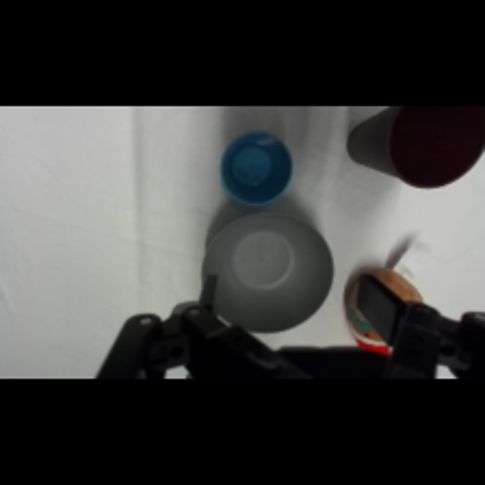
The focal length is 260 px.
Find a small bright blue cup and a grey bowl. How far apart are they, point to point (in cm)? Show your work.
Small bright blue cup: at (256, 169), depth ≈ 36.5 cm
Grey bowl: at (276, 271), depth ≈ 41.0 cm
Gap across the image ≈ 15.0 cm
Depth gap = 41.0 - 36.5 = 4.5 cm
Total distance = √(gap across the image² + depth gap²) = √(15.0² + 4.5²) = 15.7 cm
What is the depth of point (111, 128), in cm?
35.0
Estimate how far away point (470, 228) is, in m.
0.397
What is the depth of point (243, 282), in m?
0.414
